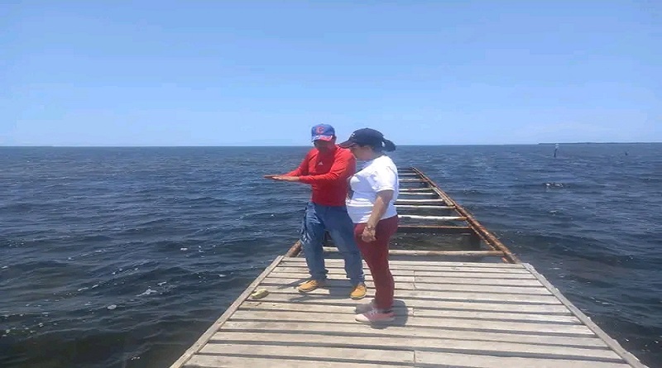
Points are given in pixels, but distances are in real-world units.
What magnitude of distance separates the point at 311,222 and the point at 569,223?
1584 cm

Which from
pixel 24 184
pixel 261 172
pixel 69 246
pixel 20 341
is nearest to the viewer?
pixel 20 341

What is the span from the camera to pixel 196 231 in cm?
1639

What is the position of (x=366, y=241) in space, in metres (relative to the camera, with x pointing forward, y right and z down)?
(4.21, 0.35, 0.57)

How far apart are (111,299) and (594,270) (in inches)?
483

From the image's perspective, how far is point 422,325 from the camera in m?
4.46

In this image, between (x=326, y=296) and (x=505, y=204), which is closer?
(x=326, y=296)

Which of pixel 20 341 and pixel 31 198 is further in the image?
pixel 31 198

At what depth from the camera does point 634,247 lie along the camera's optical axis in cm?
1383

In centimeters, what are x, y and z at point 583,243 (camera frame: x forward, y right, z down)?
(1431, 846, 199)

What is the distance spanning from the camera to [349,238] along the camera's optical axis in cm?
517

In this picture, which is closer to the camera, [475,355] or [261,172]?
[475,355]

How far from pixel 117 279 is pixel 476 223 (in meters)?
9.12

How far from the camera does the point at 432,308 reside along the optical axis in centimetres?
492

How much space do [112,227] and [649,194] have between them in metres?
30.3

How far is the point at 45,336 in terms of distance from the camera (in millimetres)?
7871

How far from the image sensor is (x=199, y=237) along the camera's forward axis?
610 inches

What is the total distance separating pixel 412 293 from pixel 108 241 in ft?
42.8

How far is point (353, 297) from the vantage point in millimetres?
5152

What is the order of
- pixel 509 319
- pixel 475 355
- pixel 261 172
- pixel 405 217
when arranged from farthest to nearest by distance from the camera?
pixel 261 172 > pixel 405 217 > pixel 509 319 > pixel 475 355

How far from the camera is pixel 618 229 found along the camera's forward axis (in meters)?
16.5

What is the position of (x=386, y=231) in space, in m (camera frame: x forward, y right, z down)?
(4.25, 0.56, 0.48)

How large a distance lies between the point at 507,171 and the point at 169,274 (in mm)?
42998
